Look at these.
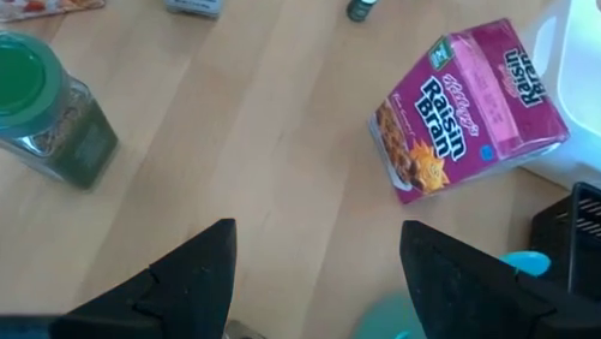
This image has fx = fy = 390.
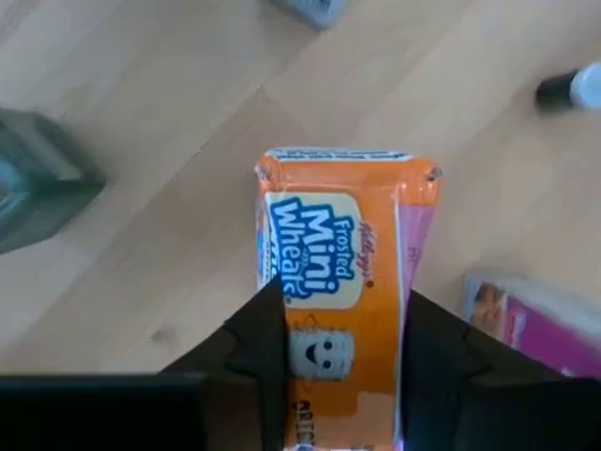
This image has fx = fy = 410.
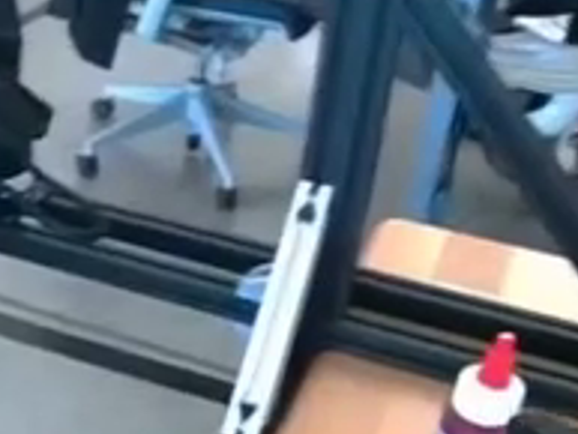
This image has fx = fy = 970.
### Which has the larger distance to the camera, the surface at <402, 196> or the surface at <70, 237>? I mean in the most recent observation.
surface at <402, 196>

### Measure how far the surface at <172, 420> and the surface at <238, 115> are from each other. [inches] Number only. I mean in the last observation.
44.3

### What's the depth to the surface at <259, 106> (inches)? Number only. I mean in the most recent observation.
110.1

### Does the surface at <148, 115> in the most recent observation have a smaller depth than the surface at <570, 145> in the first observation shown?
No.

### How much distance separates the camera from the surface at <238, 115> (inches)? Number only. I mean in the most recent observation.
105.5

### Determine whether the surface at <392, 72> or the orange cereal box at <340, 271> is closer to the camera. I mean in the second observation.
orange cereal box at <340, 271>

